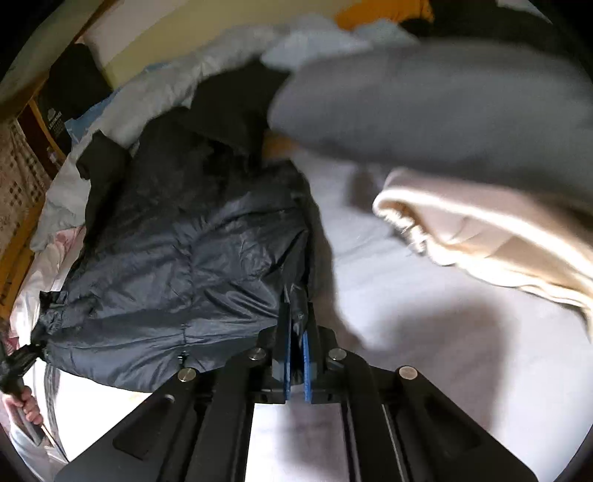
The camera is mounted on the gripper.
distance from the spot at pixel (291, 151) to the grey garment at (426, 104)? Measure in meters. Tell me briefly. Roughly 0.256m in a straight line.
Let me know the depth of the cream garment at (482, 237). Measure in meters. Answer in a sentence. The camera is 0.113m from the cream garment at (482, 237).
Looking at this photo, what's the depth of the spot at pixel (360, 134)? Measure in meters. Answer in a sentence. I'd estimate 0.097m.
